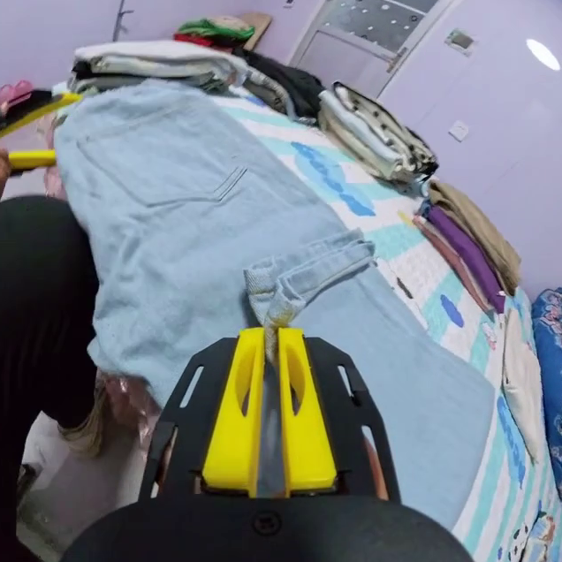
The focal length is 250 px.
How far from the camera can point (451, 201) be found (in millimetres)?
536

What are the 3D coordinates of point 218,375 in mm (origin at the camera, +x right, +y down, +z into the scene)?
(-23, 34, 85)

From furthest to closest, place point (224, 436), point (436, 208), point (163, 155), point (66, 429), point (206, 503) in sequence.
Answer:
1. point (436, 208)
2. point (66, 429)
3. point (163, 155)
4. point (224, 436)
5. point (206, 503)

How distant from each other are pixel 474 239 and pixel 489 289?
12.8cm

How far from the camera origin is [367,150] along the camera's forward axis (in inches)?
24.26

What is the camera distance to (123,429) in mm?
495

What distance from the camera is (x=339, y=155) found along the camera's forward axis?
24.56 inches

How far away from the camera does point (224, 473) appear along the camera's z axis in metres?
0.05

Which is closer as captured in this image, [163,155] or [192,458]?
[192,458]

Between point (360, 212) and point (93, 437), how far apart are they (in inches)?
30.13

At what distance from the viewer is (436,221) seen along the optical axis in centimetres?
53.9

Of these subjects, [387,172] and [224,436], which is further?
[387,172]

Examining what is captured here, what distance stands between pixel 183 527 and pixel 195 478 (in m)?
0.02

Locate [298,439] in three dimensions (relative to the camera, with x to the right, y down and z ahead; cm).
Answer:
(0.5, 4.5, 6.2)

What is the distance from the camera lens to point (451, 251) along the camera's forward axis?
0.54 metres

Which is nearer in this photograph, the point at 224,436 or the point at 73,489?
the point at 224,436

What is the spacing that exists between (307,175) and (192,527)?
0.50 metres

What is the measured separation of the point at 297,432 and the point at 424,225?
0.64 meters

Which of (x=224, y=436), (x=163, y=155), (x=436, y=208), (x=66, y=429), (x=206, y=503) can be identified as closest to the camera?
(x=206, y=503)

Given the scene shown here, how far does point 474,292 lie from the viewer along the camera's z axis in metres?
0.53

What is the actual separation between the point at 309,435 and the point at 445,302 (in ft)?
1.59

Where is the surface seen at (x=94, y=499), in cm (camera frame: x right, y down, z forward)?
(-50.0, 54.2, 36.5)

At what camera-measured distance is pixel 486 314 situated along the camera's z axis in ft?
1.71
